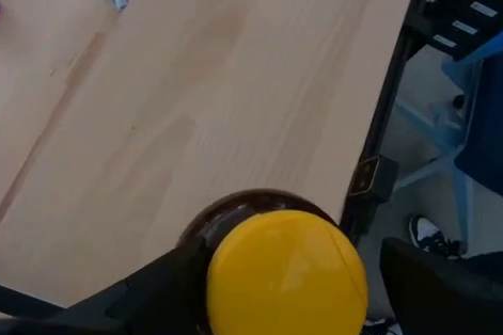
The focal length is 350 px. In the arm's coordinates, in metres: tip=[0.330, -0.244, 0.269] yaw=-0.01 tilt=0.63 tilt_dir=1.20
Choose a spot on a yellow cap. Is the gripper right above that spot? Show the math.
Yellow cap: pixel (286, 276)
Spot straight below the gripper: (298, 255)
Offset right in the picture ≈ -0.008 m
Offset up in the picture ≈ -0.007 m
Picture right, in the arm's axes = (cos(yaw), sin(yaw)) = (cos(-0.01), sin(-0.01)) = (1.000, -0.010)
Picture up, in the arm's axes = (-sin(yaw), cos(yaw)) = (0.010, 1.000)
Move = offset right × picture right + offset up × picture up = -0.008 × (1.000, -0.010) + (-0.007) × (0.010, 1.000) = (-0.008, -0.007) m
Goal = tip + move = (0.330, -0.244) + (-0.008, -0.007) = (0.322, -0.251) m
Distance to move = √((-0.008)² + (-0.007)²) = 0.011 m
Lined up (within 0.02 m)? 0.011 < 0.02, so yes
